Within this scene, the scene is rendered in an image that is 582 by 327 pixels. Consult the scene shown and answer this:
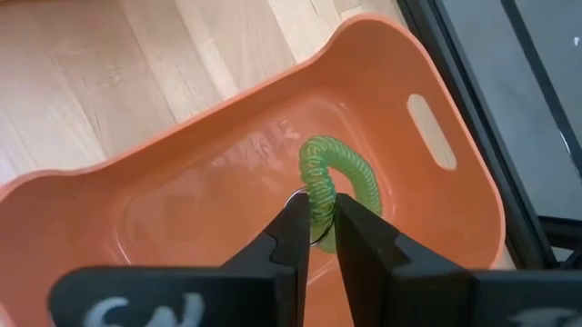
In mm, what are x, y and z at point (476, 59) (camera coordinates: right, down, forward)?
(769, -439, 1217)

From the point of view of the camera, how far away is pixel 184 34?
7.86 inches

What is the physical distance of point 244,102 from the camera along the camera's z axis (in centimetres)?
16.5

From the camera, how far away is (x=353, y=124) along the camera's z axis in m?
0.217

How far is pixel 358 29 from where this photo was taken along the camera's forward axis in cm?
14.6

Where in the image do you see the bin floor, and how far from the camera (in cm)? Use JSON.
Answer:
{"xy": [209, 209], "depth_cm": 19.5}

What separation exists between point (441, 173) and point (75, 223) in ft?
0.667

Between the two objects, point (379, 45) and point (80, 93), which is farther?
point (80, 93)

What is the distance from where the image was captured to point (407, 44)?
14.8cm

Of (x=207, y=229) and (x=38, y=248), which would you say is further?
(x=207, y=229)

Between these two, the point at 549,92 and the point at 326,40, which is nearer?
the point at 326,40

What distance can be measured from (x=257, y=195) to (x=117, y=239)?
0.299 feet

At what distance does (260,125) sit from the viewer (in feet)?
0.667

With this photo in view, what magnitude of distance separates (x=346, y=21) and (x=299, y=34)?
82mm

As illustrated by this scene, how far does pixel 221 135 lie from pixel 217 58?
56mm

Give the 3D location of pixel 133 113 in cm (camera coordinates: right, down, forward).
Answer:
(-10.3, -3.4, 19.1)

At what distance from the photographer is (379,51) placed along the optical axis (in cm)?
15.6

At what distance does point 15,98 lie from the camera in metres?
0.176
